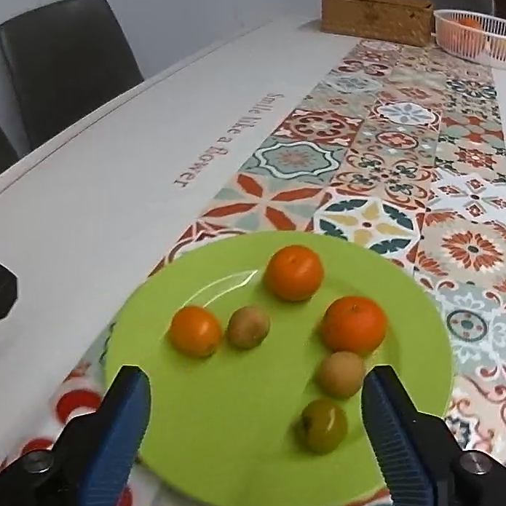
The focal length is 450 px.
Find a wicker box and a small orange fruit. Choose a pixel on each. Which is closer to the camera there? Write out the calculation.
Wicker box: at (389, 17), depth ≈ 88.1 cm
Small orange fruit: at (292, 276), depth ≈ 31.0 cm
Compare the depths: 31.0 < 88.1
Closer: small orange fruit
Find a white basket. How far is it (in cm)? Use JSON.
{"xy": [502, 43], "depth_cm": 78.3}
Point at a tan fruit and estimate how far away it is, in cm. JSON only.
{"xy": [247, 329], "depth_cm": 28.6}
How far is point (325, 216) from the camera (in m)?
0.414
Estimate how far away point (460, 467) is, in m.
0.075
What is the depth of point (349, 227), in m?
0.400
